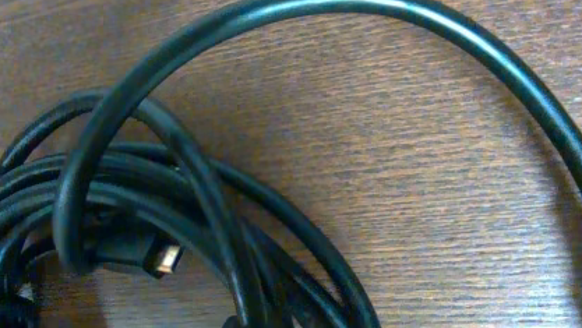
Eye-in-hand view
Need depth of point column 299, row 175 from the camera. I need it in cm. 12.5 cm.
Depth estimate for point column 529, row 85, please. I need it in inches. 4.1 in.
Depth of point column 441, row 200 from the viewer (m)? 0.116 m.
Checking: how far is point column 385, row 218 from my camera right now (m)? 0.119 m.
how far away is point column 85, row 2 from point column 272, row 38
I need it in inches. 2.5 in.
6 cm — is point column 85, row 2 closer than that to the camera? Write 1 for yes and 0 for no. 0
